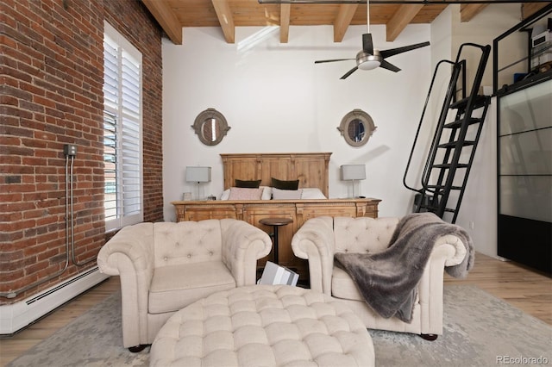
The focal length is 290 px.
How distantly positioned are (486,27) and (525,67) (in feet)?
3.22

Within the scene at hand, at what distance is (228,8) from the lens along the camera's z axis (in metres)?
4.72

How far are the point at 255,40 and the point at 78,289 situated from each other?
192 inches

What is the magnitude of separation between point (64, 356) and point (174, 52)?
204 inches

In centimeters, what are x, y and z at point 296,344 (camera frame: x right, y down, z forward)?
(9, 69, 125)

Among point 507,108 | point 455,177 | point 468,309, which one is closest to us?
point 468,309

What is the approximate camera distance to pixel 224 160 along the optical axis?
541 centimetres

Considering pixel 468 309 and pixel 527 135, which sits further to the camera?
pixel 527 135

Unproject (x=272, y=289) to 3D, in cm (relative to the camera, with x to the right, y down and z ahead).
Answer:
(-3, 69, 188)

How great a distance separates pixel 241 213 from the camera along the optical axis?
3.60 meters

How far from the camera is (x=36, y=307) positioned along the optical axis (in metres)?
2.45

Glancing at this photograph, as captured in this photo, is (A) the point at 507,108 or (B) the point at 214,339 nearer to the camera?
(B) the point at 214,339

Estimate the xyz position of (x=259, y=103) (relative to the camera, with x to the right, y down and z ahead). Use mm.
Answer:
(-322, -1529, 5543)

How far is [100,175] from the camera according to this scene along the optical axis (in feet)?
11.3

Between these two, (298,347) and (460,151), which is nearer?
(298,347)

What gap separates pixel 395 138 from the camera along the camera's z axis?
5551 mm

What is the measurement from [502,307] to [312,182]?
10.7ft

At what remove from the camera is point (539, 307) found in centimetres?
262

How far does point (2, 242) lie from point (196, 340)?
2056 mm

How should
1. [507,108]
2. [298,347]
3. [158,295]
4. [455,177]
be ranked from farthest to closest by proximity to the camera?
[455,177]
[507,108]
[158,295]
[298,347]

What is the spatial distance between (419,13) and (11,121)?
19.9 ft

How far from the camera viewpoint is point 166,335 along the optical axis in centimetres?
132

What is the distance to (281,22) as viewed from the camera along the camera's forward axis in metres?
4.94
